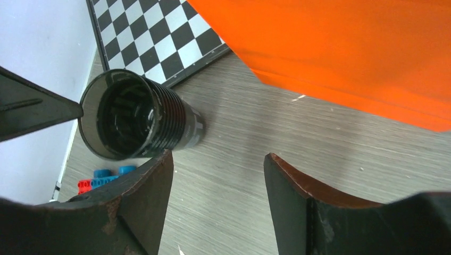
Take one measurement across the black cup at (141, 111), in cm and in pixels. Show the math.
Physical size ≈ 12.1 cm
Edges: (80, 118), (192, 107)
Apparent size = √((192 - 80)² + (118 - 107)²) = 113 px
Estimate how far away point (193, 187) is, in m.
0.36
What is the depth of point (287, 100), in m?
0.31
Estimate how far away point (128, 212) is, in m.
0.08
